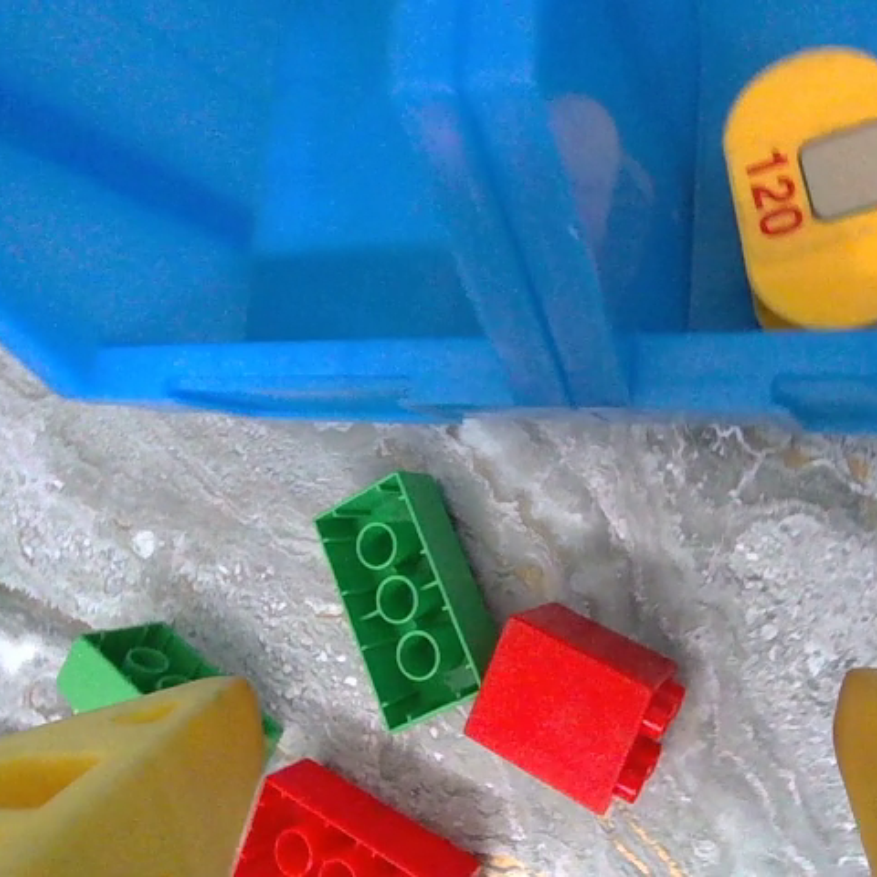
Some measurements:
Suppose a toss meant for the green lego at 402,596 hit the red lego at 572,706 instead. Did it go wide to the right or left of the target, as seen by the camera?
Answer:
right
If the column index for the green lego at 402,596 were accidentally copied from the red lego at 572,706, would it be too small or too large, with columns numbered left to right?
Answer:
too large
